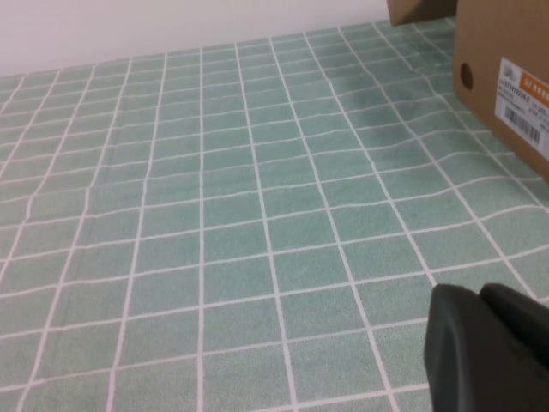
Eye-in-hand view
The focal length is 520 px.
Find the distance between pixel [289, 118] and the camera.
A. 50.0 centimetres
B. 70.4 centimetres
A
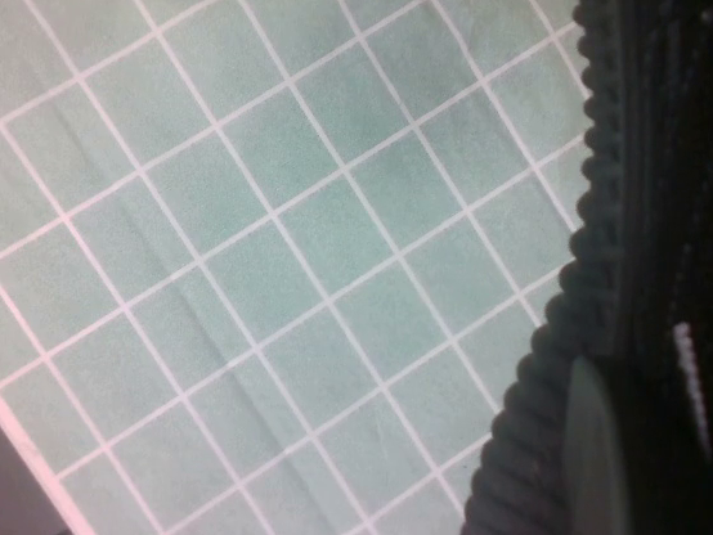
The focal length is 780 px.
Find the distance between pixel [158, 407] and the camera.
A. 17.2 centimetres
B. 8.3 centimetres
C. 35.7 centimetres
C
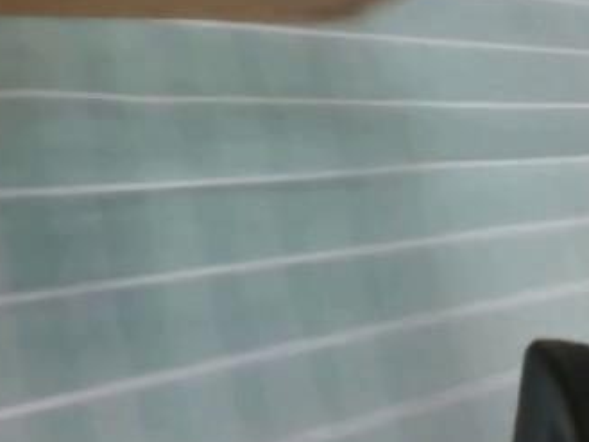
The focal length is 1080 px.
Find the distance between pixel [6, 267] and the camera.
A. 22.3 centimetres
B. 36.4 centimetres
B
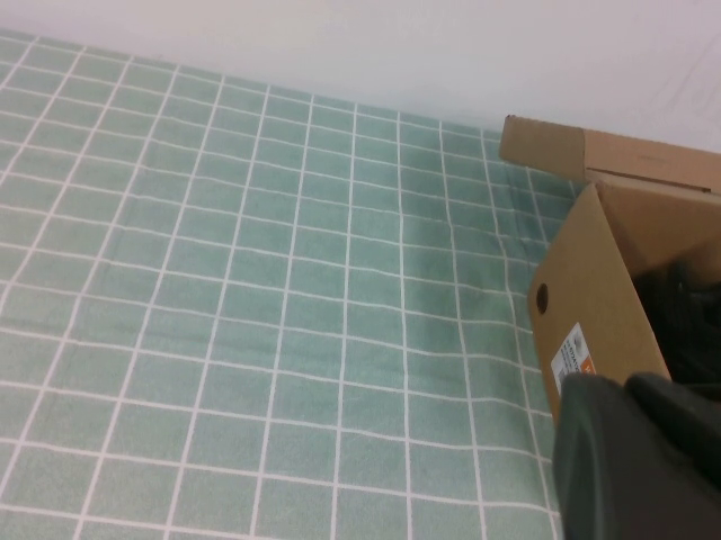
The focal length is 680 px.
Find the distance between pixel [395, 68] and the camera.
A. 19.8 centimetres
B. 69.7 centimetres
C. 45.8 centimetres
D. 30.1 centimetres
B
